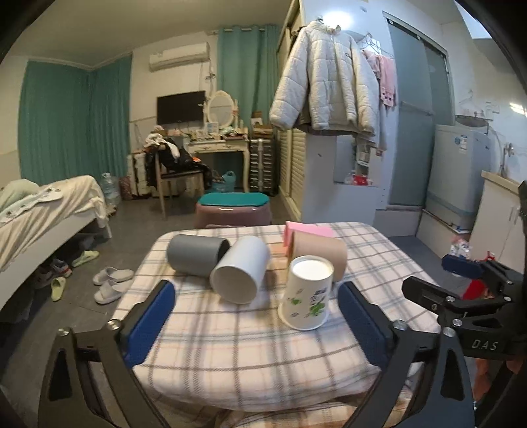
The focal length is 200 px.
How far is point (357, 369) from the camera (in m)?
0.174
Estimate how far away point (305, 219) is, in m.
1.394
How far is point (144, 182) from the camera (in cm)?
242.7
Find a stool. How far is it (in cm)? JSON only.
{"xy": [222, 210], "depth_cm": 81.1}
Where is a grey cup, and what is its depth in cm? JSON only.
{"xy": [191, 254], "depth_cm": 31.9}
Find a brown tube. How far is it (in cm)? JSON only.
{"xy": [304, 244], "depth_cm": 29.7}
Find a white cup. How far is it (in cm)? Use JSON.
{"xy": [302, 309], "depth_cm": 23.1}
